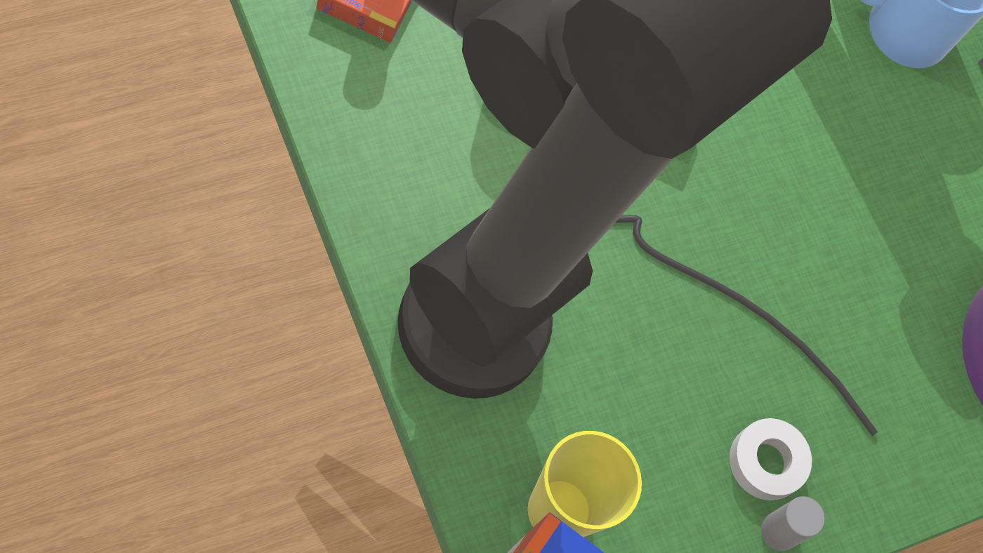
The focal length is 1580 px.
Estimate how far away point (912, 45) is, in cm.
151.8
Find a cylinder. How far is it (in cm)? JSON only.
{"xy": [793, 523], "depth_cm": 128.9}
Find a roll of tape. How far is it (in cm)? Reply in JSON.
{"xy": [788, 450], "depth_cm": 135.8}
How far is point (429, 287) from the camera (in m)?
1.23
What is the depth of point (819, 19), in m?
0.84
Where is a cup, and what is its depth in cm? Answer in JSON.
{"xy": [587, 483], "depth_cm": 130.4}
